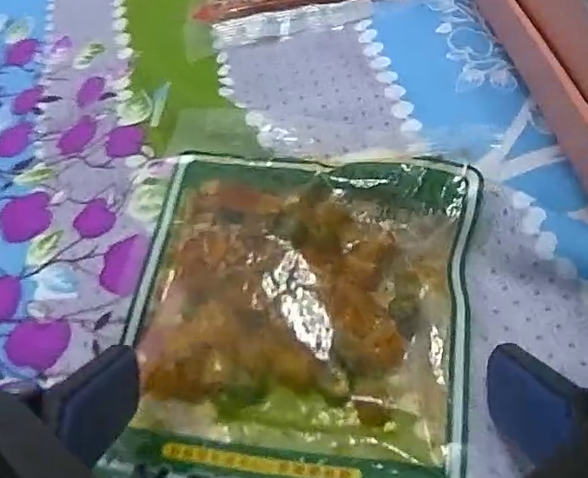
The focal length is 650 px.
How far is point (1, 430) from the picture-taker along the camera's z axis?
0.260ft

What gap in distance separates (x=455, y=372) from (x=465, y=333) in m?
0.012

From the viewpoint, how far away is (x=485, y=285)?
169 millimetres

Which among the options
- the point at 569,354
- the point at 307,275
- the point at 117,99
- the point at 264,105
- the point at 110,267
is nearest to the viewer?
the point at 569,354

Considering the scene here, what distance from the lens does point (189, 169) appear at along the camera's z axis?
0.207 m

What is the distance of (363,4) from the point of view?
0.838ft

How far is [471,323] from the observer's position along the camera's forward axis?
0.541ft

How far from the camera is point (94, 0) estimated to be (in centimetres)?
31.4

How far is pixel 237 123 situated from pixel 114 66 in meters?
0.096

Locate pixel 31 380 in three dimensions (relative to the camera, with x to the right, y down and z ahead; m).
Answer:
(-0.079, 0.043, 0.181)

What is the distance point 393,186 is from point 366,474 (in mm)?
82

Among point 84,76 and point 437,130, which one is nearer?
point 437,130

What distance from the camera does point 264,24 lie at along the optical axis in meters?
0.258

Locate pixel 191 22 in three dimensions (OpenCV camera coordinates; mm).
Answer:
(-46, -96, 275)

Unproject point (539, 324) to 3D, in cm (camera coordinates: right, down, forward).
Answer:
(6.4, 2.3, 15.9)

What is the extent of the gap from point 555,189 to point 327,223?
7.1 cm

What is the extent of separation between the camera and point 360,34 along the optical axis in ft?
0.805

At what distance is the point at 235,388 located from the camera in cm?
16.4

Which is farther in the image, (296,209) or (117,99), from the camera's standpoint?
(117,99)

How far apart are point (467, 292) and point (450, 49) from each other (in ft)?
0.342

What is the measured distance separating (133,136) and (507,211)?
0.466 ft

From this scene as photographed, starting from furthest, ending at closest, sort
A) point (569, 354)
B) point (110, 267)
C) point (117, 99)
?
point (117, 99), point (110, 267), point (569, 354)
